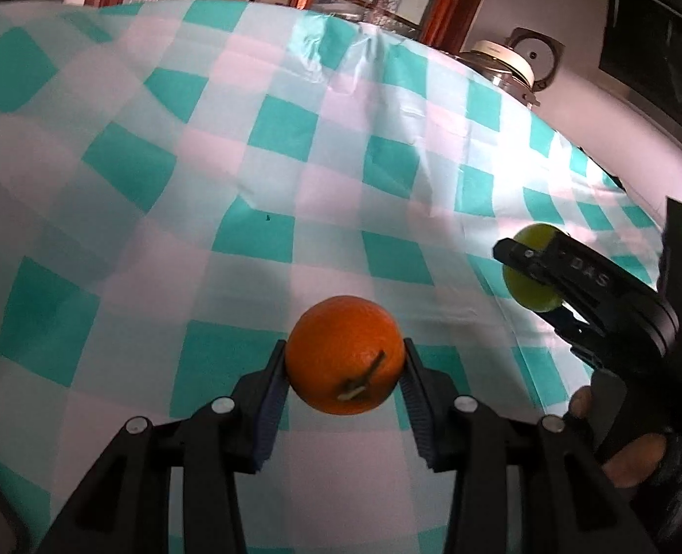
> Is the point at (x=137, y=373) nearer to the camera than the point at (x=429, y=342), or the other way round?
The point at (x=137, y=373)
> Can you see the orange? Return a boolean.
True
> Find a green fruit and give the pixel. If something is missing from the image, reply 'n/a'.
(x=529, y=291)
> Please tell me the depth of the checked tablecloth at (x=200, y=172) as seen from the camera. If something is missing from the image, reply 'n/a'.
7.2 inches
